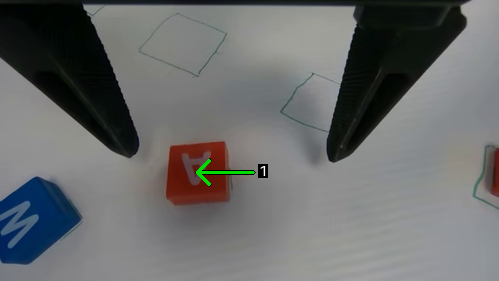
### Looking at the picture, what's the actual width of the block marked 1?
2.9 centimetres

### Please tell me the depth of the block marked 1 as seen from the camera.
12.1 centimetres

